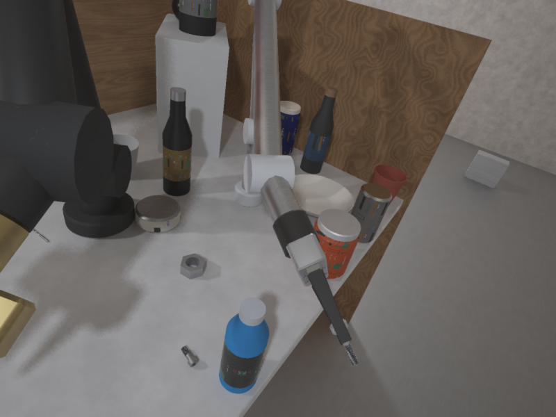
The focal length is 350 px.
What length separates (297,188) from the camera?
34.61 inches

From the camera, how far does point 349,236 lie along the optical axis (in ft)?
1.99

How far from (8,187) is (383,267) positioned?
5.334 feet

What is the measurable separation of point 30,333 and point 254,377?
0.32m

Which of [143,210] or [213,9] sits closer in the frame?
[143,210]

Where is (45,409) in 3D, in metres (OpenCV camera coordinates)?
(-0.275, 0.238, 0.414)

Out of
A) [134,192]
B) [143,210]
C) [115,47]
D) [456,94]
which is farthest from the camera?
[115,47]

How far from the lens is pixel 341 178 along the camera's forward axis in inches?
38.96

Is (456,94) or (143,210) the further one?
(456,94)

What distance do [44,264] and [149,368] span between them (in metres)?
0.27

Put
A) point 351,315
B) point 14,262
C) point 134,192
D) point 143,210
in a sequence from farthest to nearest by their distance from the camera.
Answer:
point 351,315, point 134,192, point 143,210, point 14,262

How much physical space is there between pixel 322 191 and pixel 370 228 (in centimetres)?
19.6

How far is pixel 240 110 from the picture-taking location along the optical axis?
1254 millimetres

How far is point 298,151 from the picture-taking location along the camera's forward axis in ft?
3.52

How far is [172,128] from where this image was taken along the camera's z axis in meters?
0.70

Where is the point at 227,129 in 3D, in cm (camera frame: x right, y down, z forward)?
(-15.9, -24.9, 110.4)

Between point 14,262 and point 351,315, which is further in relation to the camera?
point 351,315

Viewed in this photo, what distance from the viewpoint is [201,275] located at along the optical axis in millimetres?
616

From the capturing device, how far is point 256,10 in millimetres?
625

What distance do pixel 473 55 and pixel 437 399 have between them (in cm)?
109.5

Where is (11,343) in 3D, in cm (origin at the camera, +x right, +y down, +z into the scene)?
(-21.8, 11.0, 28.6)

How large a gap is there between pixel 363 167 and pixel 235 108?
20.15 inches

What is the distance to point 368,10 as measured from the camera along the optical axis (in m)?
0.89
